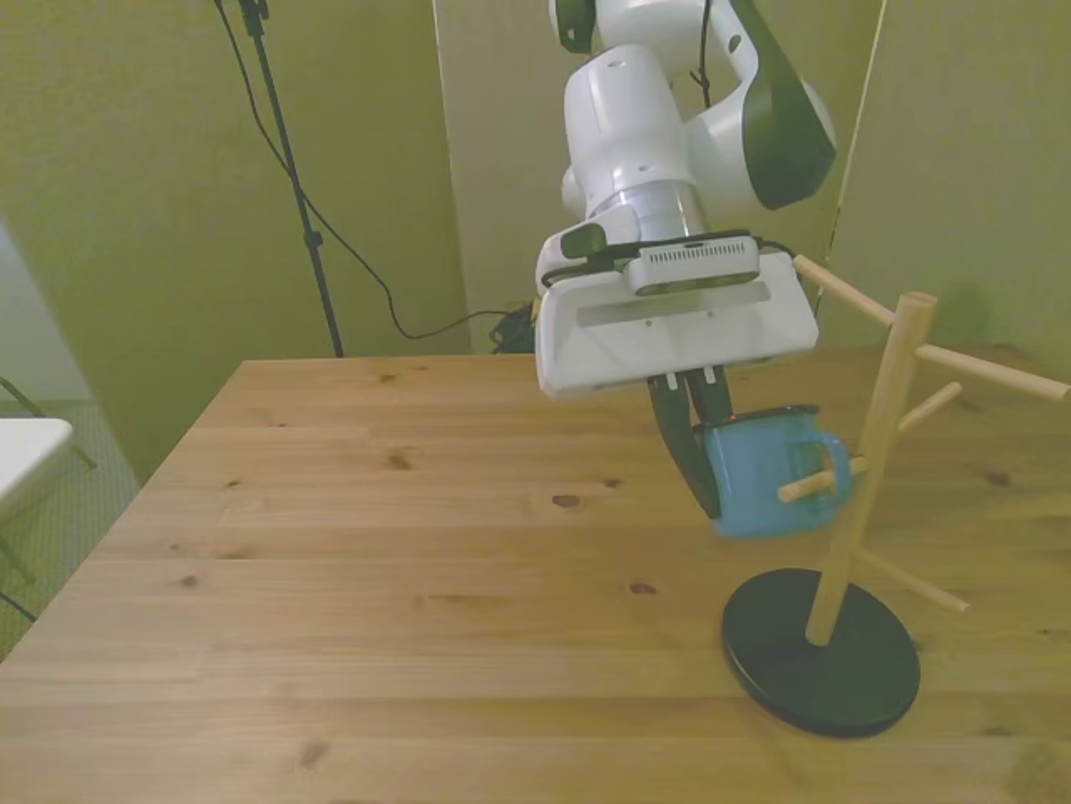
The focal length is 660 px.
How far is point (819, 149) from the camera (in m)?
0.48
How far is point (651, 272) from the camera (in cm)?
44.8
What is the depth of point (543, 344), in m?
0.43
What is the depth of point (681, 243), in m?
0.45
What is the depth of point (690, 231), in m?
0.44
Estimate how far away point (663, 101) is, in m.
0.47
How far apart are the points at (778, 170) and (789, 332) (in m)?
0.13
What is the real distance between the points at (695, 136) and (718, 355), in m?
0.18
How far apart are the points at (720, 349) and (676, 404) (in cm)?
5.0
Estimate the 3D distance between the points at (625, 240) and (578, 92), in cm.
13.0
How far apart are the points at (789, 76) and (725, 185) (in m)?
0.08
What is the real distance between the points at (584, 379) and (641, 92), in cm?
20.8
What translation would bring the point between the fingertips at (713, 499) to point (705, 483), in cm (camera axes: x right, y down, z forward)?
-0.8, -1.2, -0.9
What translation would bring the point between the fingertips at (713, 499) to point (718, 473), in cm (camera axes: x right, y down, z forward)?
0.2, -1.9, -0.7
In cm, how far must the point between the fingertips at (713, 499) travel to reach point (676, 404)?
6.8
